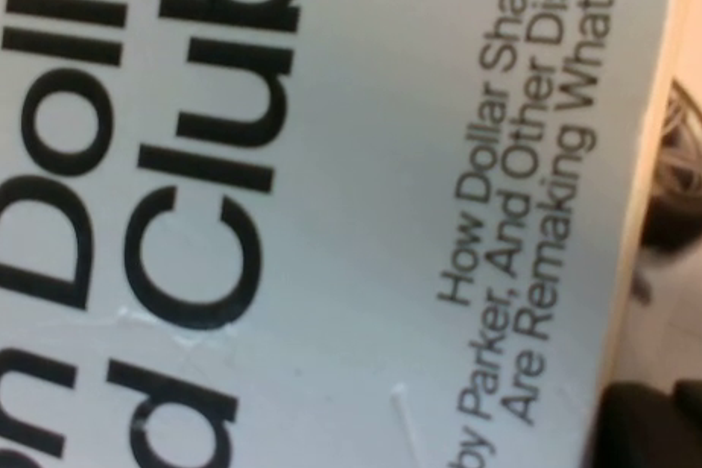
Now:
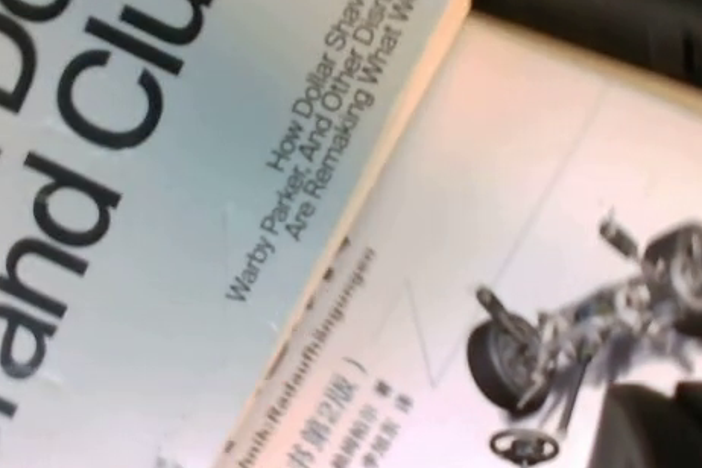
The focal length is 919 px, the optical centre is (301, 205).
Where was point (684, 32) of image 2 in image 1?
out of view
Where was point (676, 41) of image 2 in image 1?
out of view
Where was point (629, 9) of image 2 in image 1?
out of view
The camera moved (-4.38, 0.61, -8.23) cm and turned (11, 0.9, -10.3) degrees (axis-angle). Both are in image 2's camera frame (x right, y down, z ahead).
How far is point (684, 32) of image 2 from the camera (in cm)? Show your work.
Same point in image 1: out of view, so can't triangulate
Depth ≈ 19.6 cm
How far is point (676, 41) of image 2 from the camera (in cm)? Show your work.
Same point in image 1: out of view, so can't triangulate
Depth ≈ 20.0 cm
